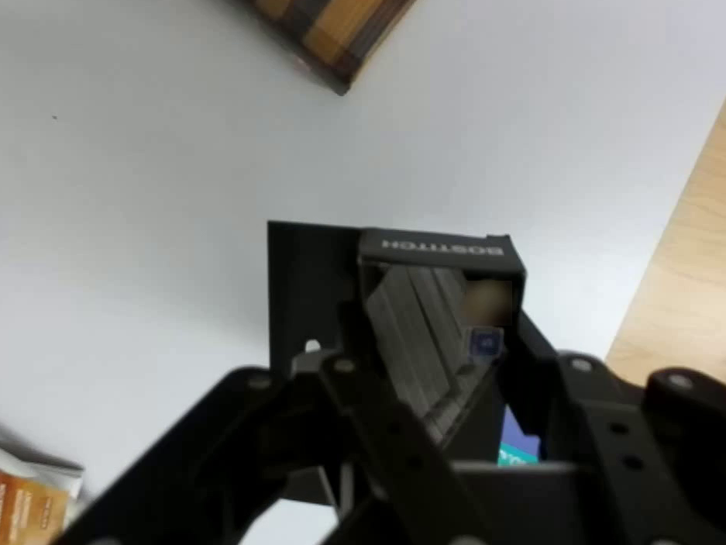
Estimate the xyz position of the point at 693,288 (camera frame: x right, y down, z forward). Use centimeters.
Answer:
(26.3, 1.3, 47.6)

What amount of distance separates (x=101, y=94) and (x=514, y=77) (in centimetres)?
20.9

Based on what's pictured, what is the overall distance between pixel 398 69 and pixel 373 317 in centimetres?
17.7

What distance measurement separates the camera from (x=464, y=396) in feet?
0.497

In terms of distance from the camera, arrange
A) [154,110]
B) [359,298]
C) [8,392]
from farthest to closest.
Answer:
[8,392]
[154,110]
[359,298]

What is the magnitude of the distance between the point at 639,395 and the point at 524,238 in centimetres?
18.4

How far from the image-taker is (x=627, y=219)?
0.992 ft

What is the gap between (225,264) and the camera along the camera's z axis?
306mm

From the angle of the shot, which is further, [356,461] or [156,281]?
[156,281]

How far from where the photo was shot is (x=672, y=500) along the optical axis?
0.081 m

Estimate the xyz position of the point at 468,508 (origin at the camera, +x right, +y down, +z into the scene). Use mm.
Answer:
(14, 32, 77)

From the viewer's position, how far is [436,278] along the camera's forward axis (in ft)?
0.477

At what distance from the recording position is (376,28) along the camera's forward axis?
241 mm

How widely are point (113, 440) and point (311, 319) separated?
0.730 ft

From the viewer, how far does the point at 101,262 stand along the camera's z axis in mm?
305

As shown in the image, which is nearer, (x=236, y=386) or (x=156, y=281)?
(x=236, y=386)

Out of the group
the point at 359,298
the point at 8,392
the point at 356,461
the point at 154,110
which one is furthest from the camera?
the point at 8,392

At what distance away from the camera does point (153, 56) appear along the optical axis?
11.06 inches

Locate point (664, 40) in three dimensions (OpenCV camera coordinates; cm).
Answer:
(14.3, -11.1, 28.3)

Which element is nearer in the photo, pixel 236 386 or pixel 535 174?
pixel 236 386

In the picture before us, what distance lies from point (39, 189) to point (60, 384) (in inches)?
4.47

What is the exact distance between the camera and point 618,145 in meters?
0.294

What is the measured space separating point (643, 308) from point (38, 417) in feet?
1.476
